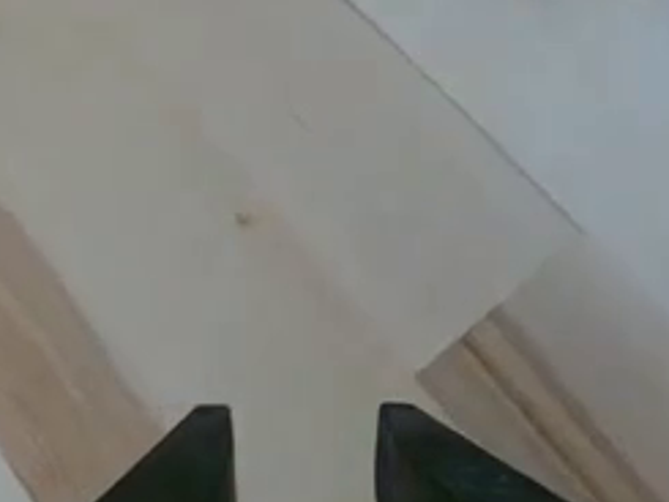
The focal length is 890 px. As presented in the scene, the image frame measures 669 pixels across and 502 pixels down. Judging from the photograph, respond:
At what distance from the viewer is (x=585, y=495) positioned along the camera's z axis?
0.171 meters

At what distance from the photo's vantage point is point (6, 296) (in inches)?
8.30

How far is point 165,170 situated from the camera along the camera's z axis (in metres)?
0.204

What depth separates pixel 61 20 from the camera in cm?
21.8

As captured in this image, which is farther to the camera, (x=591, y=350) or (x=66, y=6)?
(x=66, y=6)

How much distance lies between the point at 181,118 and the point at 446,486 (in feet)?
0.465

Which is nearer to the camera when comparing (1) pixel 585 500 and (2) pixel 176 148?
(1) pixel 585 500

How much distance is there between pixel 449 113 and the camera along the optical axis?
189 mm

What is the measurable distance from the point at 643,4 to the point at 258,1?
0.263 feet

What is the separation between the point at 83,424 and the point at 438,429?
12.5cm

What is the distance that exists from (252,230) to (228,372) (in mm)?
32

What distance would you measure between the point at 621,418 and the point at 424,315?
0.041 meters

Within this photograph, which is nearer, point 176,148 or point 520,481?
point 520,481

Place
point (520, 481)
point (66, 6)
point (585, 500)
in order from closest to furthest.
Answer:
point (520, 481)
point (585, 500)
point (66, 6)

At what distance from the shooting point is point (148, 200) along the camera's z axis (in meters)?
0.204

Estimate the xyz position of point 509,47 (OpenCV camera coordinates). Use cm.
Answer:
(3.4, -4.1, 18.8)

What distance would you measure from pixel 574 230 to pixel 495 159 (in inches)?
0.83

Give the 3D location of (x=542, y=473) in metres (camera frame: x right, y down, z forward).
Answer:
(0.039, 0.043, 0.174)

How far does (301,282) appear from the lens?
19.2cm

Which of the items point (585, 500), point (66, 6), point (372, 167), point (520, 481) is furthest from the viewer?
point (66, 6)

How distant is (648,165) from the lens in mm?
178

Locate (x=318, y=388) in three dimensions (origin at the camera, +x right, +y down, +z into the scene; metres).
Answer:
(-0.004, 0.029, 0.187)

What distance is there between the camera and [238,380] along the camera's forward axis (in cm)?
19.2
